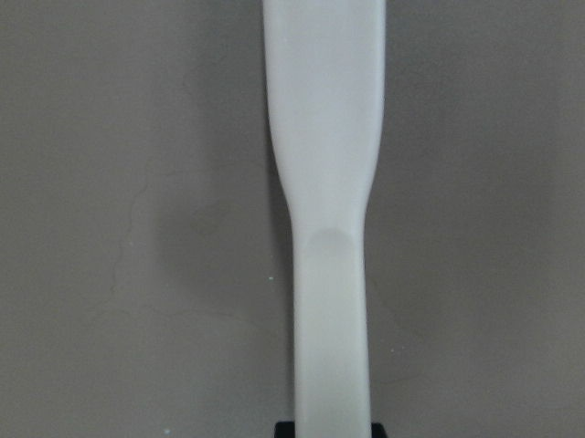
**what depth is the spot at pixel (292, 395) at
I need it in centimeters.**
21.9

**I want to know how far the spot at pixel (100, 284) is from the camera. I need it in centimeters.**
21.5

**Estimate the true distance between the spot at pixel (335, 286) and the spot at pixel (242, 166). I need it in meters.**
0.092

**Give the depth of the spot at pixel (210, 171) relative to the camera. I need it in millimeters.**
207

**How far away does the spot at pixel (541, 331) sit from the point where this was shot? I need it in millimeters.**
210

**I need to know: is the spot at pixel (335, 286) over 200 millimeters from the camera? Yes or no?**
No.

